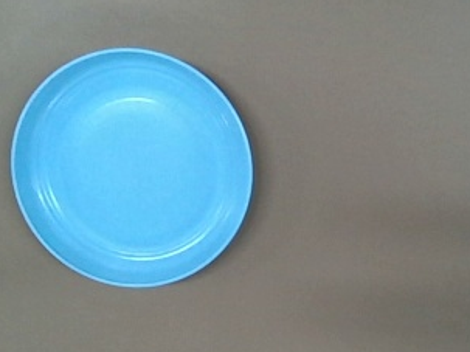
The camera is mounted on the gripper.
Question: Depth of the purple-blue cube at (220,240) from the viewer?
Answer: I'd need a view that shows the purple-blue cube, and this one doesn't.

